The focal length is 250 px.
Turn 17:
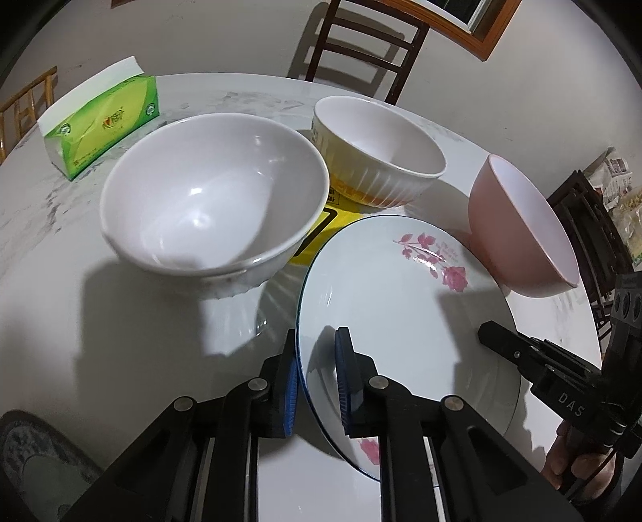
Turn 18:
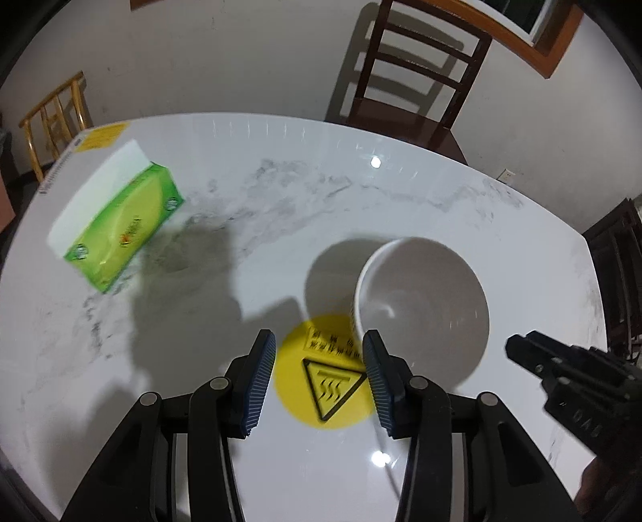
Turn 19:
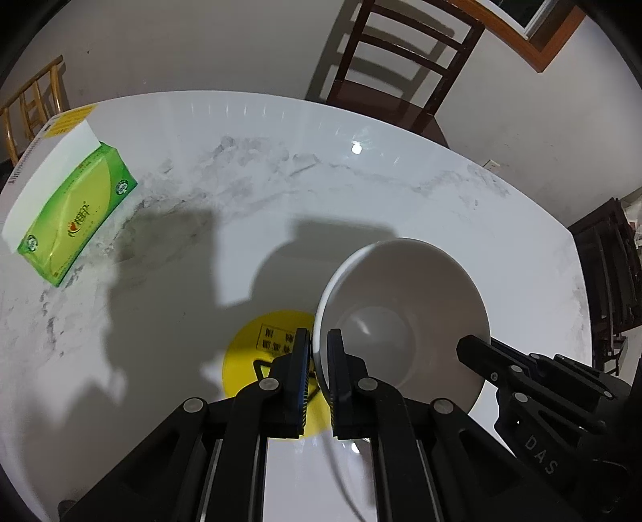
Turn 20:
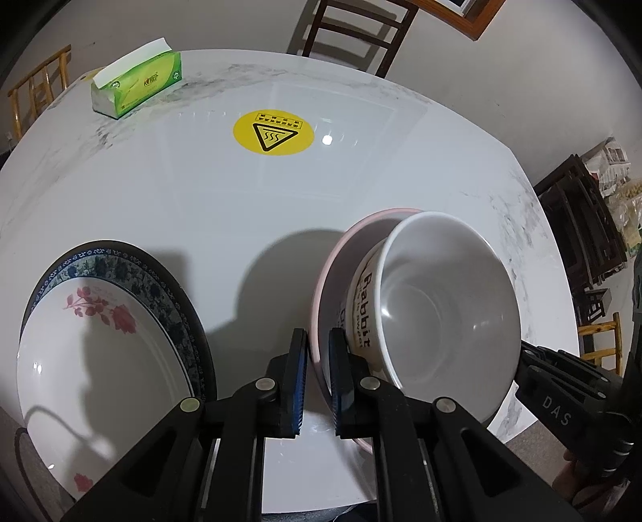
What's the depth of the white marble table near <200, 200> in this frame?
199 millimetres
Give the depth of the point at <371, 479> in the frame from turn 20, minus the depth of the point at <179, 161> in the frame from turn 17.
23 millimetres
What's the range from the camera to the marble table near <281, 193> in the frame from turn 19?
217 millimetres
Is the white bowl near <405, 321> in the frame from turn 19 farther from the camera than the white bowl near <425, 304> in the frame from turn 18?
No
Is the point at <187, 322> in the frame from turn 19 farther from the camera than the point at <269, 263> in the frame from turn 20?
No
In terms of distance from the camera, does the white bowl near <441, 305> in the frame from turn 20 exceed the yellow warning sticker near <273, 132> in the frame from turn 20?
No
